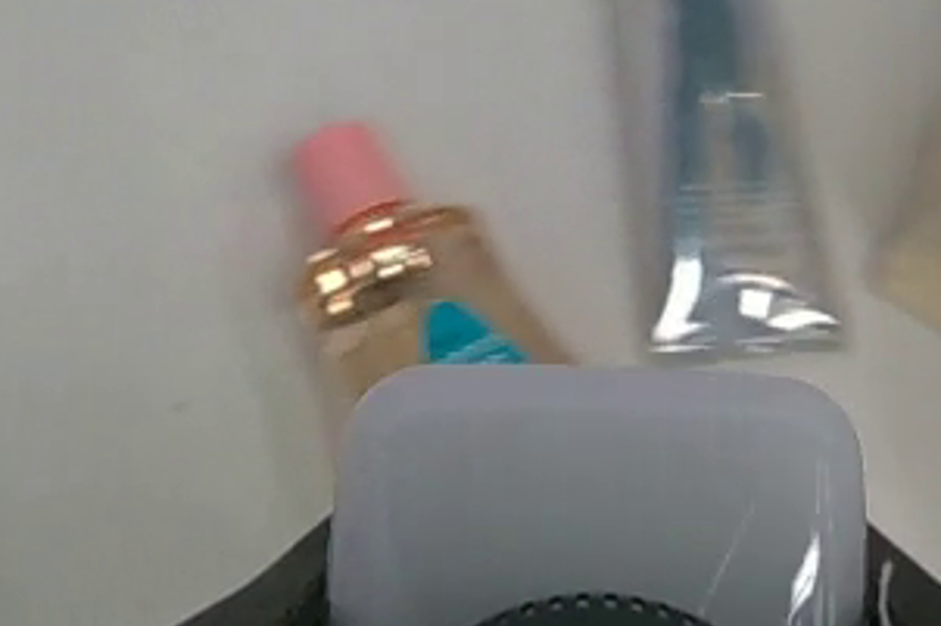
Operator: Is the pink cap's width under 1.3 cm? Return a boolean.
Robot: false
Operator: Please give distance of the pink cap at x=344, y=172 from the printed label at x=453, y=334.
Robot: 6.8 cm
